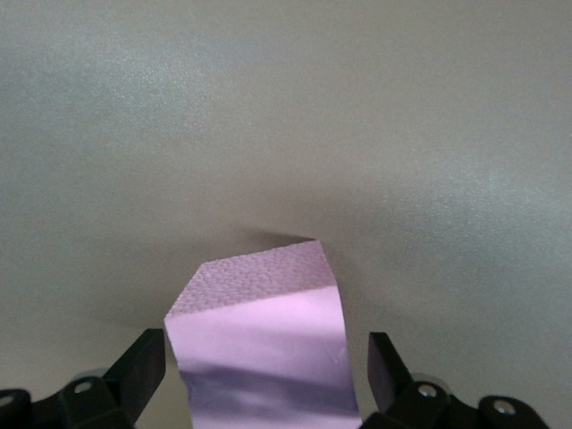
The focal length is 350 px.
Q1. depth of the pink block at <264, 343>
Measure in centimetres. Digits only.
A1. 11.7

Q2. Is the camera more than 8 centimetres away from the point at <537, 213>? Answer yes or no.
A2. Yes.

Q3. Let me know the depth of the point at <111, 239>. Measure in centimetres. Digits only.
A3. 17.2

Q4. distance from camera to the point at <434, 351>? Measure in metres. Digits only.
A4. 0.184

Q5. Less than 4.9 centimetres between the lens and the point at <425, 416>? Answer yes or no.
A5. No.

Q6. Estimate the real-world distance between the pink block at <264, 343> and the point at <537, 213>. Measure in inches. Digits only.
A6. 5.9

